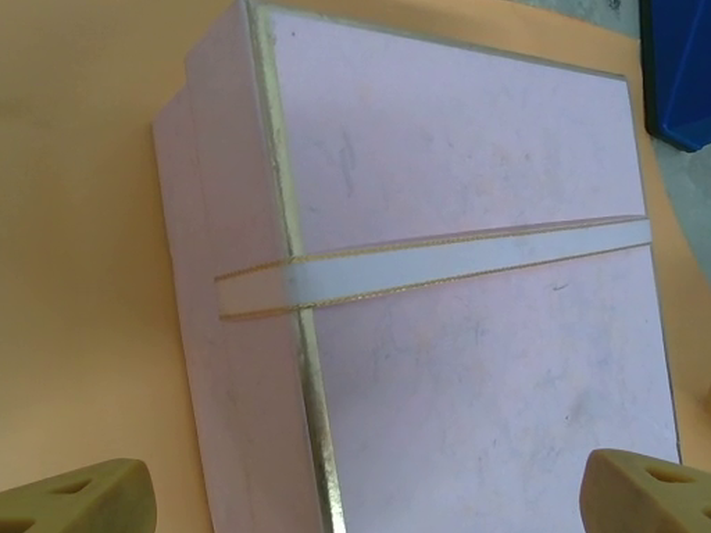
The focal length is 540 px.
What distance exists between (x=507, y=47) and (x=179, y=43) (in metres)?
0.168

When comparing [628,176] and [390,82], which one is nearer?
[390,82]

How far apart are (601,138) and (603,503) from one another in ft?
0.413

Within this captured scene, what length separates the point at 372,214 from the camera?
0.115 meters

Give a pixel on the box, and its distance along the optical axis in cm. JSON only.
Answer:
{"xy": [461, 367], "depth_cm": 12.7}

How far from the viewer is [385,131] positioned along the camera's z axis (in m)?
0.119

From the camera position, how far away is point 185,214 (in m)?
0.141

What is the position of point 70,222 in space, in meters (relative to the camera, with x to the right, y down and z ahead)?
(-0.076, -0.012, 0.143)

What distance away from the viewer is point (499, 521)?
0.130 meters

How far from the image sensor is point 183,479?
15.4cm

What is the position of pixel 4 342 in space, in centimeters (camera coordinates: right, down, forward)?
(-8.6, 1.9, 13.2)

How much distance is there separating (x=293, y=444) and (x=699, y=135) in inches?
14.19

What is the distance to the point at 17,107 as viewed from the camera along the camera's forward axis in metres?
0.139

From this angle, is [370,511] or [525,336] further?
[525,336]

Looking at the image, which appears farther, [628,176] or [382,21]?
[382,21]

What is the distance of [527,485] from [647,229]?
0.335 feet

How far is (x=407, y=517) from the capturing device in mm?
113

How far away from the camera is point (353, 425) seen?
0.108 meters
